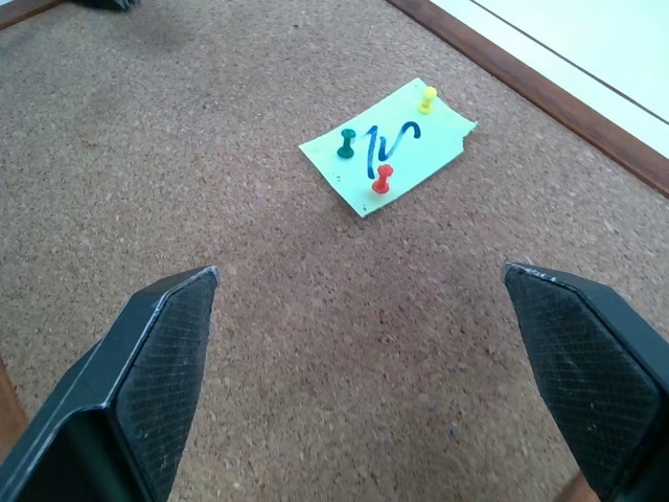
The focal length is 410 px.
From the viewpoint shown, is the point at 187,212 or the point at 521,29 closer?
the point at 187,212

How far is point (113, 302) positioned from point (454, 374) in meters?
0.140

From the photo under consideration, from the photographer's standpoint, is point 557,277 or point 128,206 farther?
point 128,206

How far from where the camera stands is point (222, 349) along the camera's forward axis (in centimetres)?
16.0

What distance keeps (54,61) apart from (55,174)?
0.282ft

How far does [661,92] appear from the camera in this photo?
22.4 centimetres

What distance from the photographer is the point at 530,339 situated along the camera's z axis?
9.1 centimetres

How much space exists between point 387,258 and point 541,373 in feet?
0.308

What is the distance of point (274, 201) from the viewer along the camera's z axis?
7.47 inches

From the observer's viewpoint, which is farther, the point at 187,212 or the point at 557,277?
the point at 187,212

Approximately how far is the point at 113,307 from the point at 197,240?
0.144 ft

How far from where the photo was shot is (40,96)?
22.5 cm

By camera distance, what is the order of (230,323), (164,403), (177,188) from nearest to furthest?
(164,403) → (230,323) → (177,188)

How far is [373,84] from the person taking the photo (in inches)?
8.71

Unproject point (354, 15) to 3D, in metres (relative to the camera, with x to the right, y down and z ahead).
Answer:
(0.016, -0.143, 0.247)

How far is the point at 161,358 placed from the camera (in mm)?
71

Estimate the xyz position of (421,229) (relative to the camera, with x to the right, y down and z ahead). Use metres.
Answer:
(0.041, -0.009, 0.181)

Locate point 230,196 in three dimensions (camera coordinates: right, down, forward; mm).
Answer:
(-46, -26, 192)

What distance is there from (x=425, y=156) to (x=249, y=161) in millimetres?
86

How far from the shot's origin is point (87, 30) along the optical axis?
0.249 m

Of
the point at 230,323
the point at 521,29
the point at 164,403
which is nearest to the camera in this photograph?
the point at 164,403

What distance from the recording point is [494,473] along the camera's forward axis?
0.454ft

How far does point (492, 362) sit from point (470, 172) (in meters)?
0.089
